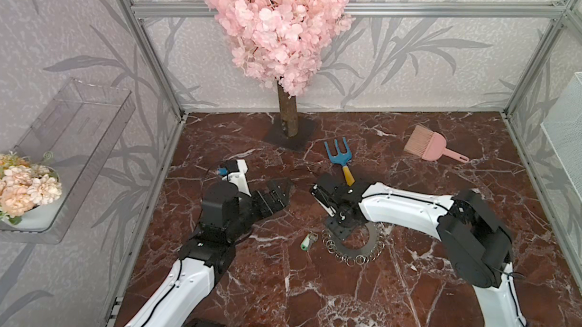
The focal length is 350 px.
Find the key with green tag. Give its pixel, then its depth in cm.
(311, 237), 93.0 cm
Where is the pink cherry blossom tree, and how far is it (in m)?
(280, 0), 0.761 m
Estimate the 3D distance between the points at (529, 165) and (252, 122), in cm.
93.8
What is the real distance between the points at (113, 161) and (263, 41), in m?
0.561
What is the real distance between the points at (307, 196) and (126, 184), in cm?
50.7
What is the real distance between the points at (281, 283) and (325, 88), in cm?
64.4
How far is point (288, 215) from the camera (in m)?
0.976
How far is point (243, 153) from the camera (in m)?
1.111
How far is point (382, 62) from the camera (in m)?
1.129
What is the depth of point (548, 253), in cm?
90.7
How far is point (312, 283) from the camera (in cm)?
86.0
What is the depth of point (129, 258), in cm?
94.4
